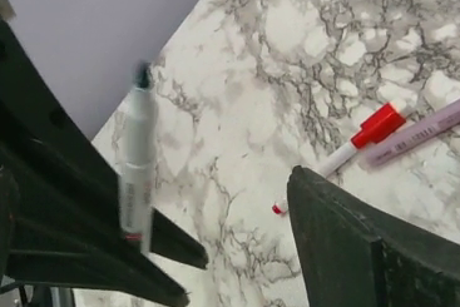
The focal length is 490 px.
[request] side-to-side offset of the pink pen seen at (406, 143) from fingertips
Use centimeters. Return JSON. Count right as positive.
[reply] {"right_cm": 15}
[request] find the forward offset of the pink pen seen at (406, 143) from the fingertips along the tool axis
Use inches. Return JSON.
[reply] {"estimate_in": 4}
